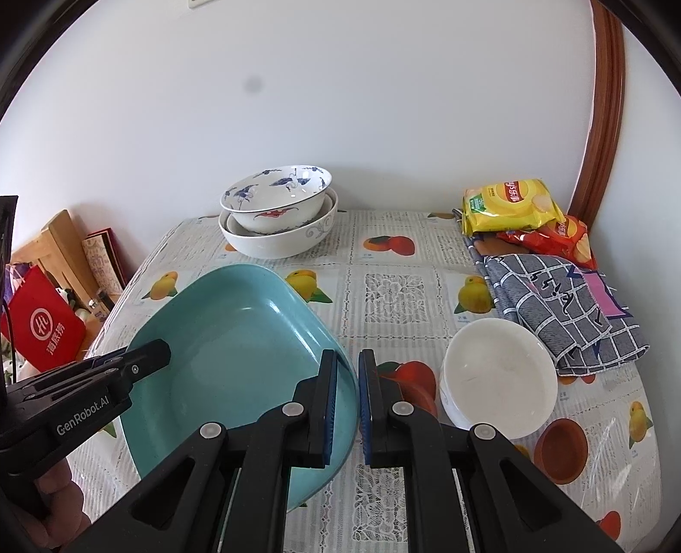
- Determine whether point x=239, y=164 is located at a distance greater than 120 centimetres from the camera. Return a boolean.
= False
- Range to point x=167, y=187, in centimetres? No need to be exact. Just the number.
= 50
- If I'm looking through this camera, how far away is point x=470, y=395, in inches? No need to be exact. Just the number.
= 9
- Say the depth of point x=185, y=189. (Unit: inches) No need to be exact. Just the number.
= 20
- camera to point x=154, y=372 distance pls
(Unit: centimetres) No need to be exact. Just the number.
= 14
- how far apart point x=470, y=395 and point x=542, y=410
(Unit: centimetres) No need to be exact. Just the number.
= 8
